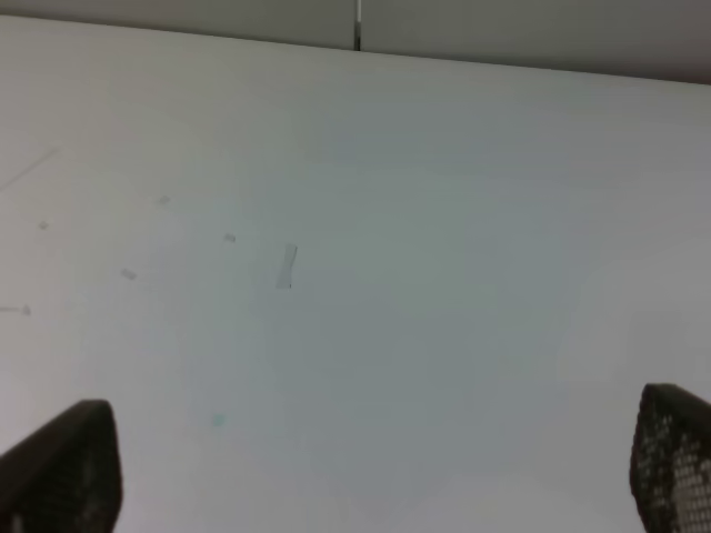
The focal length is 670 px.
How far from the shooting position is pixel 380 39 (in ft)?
2.252

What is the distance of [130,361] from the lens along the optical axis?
436 mm

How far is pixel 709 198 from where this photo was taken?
54.5cm

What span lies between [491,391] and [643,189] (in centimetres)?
24.3

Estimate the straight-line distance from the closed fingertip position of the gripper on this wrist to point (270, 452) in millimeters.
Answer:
292

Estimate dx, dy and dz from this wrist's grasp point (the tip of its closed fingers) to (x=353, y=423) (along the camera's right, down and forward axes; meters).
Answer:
(-0.004, 0.062, 0.289)

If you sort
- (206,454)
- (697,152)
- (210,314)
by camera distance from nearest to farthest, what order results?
(206,454) → (210,314) → (697,152)

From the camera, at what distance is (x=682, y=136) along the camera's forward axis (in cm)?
59.9

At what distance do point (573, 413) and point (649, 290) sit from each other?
0.408 feet

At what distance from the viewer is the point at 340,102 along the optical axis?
62.7 cm

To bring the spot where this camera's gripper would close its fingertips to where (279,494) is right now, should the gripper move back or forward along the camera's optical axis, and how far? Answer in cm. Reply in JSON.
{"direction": "forward", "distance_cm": 26.0}

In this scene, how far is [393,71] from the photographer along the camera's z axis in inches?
26.04

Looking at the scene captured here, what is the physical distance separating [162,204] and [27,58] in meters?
0.269

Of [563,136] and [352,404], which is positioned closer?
[352,404]

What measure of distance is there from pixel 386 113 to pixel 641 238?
24.6 cm

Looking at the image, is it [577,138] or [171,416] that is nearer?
[171,416]

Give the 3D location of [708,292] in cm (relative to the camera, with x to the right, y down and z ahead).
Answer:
(25.2, 1.5, 48.0)

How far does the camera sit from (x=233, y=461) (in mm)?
392

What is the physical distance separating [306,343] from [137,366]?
0.109 metres

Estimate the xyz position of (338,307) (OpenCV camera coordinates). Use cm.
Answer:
(-1.0, 2.5, 46.7)

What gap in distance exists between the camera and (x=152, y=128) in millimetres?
596

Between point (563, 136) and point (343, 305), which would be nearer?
point (343, 305)

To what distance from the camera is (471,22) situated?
66.1cm

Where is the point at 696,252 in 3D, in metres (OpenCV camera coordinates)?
(0.256, -0.014, 0.505)

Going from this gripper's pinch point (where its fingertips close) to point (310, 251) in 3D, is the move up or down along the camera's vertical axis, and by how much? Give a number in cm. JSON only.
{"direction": "up", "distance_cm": 4.6}

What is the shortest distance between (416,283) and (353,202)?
9.5 cm

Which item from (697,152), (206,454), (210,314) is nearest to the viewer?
(206,454)
